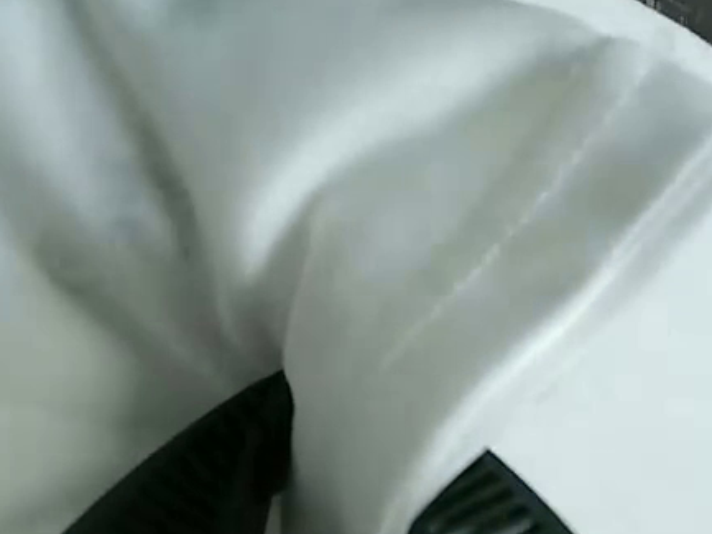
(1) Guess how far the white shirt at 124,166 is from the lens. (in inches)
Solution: From the lens, the white shirt at 124,166 is about 7.9 inches away.
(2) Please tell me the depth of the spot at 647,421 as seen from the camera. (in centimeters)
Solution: The spot at 647,421 sits 32.2 centimeters from the camera.
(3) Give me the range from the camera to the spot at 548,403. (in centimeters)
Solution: Seen from the camera, the spot at 548,403 lies at a depth of 29.9 centimeters.
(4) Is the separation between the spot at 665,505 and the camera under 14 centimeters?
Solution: No
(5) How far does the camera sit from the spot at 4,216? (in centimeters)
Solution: The estimated depth of the spot at 4,216 from the camera is 20.0 centimeters.
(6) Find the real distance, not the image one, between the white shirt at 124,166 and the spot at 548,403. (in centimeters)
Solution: The spot at 548,403 lies at a distance from the white shirt at 124,166 of about 19.0 centimeters.
